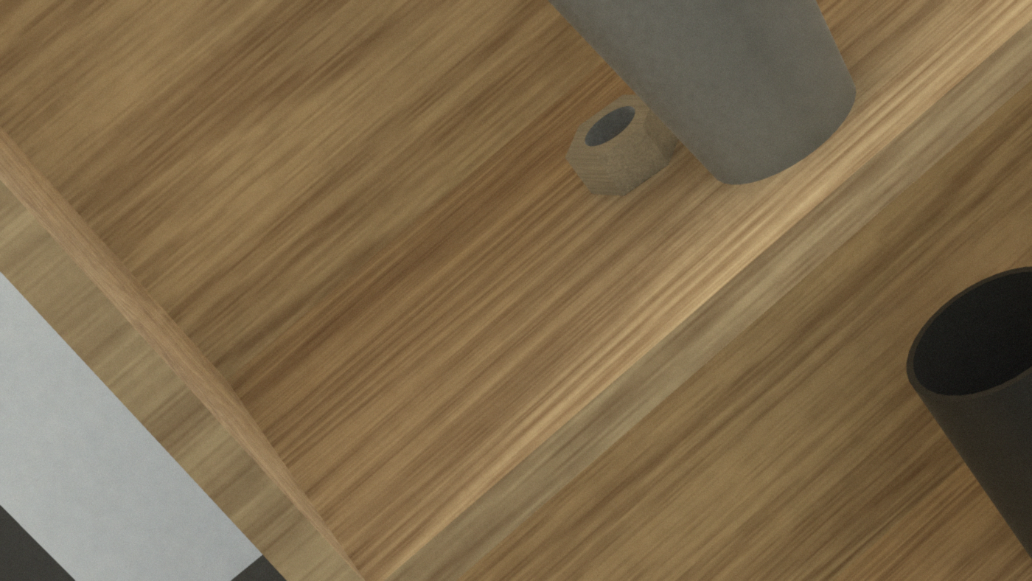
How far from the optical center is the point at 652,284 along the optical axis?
636mm

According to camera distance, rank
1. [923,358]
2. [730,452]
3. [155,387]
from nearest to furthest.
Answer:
[155,387] → [923,358] → [730,452]

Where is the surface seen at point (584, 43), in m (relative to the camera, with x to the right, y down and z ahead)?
(0.026, -0.094, 0.787)

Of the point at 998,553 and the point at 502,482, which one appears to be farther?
the point at 998,553

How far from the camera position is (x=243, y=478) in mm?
573

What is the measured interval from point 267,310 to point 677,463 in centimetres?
18.9

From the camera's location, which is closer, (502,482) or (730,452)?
(502,482)

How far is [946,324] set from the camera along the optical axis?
0.81 m

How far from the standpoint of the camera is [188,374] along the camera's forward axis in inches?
23.68

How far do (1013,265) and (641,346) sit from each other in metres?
0.32

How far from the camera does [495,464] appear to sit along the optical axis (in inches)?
23.99

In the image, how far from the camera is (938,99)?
61.7cm

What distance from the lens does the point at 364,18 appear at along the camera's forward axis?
2.476 feet

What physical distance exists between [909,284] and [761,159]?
9.72 inches

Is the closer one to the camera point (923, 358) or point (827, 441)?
point (923, 358)

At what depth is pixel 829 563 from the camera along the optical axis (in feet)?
2.92

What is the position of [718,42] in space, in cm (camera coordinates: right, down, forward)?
(6.0, -7.3, 61.2)

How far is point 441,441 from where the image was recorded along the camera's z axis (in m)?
0.64

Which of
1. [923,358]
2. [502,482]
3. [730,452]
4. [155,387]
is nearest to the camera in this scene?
[155,387]

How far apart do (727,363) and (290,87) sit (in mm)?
218

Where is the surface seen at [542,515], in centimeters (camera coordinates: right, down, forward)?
(1.1, 9.0, 83.6)

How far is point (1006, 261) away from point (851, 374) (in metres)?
0.08

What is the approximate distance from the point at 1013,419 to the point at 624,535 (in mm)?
176
